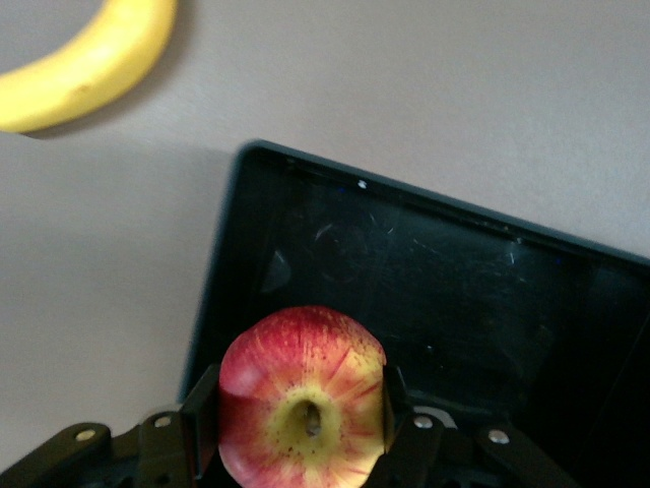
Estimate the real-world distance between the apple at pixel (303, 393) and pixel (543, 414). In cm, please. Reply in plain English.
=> The 3D distance between the apple at pixel (303, 393) and pixel (543, 414) comes to 26.9 centimetres.
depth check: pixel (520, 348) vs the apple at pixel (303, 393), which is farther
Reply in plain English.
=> Out of pixel (520, 348) and the apple at pixel (303, 393), the one further from the camera is pixel (520, 348).
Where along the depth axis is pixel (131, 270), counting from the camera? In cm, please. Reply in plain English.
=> Relative to the camera, pixel (131, 270) sits at a depth of 32.5 centimetres.
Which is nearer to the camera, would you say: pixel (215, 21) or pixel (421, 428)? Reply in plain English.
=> Between pixel (215, 21) and pixel (421, 428), the lens is nearest to pixel (421, 428).
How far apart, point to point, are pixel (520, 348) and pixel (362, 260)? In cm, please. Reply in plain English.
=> Pixel (520, 348) and pixel (362, 260) sit about 14.4 centimetres from each other.
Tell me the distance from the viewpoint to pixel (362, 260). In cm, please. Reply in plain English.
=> From the lens, pixel (362, 260) is about 30.6 centimetres away.
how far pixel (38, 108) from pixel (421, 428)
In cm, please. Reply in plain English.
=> Pixel (38, 108) and pixel (421, 428) are 31.8 centimetres apart.
